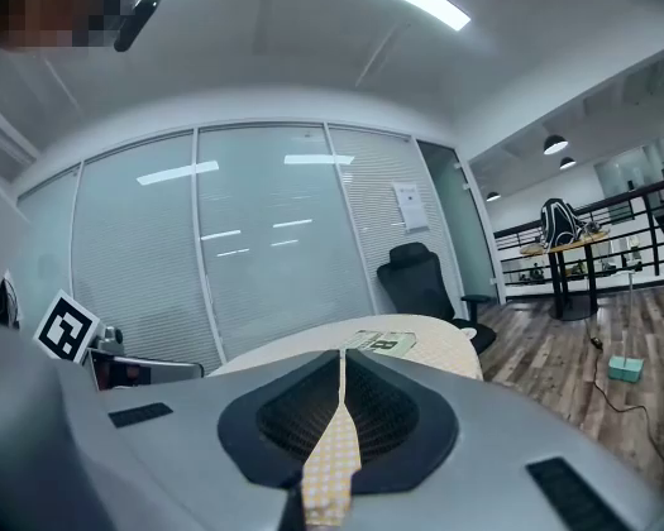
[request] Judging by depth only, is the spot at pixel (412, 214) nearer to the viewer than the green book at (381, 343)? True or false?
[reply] False.
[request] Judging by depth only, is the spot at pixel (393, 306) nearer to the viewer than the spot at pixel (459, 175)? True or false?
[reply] True.
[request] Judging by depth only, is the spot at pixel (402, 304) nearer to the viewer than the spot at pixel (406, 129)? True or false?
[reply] True.
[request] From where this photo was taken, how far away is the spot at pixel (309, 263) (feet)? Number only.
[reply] 4.3
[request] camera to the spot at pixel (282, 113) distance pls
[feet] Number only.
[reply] 4.5
